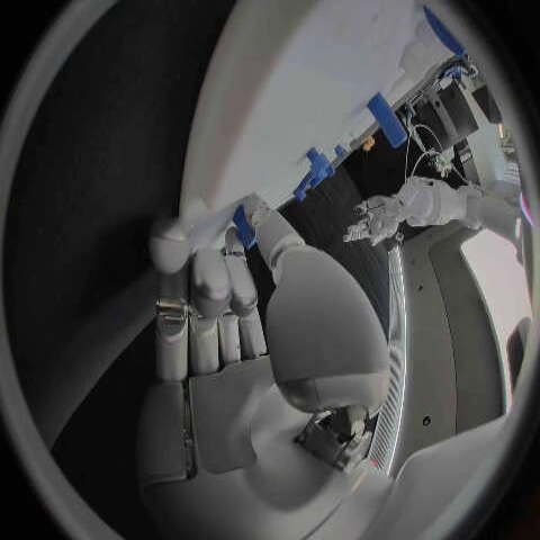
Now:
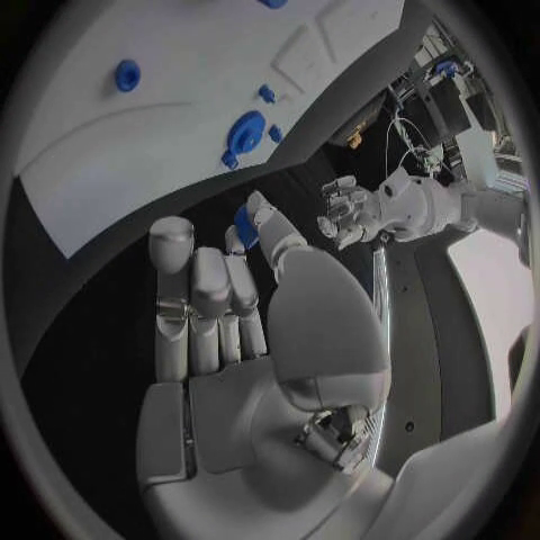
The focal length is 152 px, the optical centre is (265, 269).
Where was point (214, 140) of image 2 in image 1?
[295, 185]
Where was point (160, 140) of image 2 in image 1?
[274, 193]
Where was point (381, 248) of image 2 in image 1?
[396, 247]
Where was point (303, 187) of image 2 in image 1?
[322, 193]
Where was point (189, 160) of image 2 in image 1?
[277, 201]
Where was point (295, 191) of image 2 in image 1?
[315, 198]
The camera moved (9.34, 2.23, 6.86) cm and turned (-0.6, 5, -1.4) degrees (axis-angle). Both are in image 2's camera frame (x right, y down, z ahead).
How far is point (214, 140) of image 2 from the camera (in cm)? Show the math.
In image 1: (295, 185)
Lens distortion: too large to triangulate
Estimated depth ~ 15.8 cm
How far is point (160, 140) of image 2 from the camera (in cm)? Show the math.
In image 1: (274, 193)
Lens distortion: too large to triangulate
Estimated depth ~ 10.0 cm
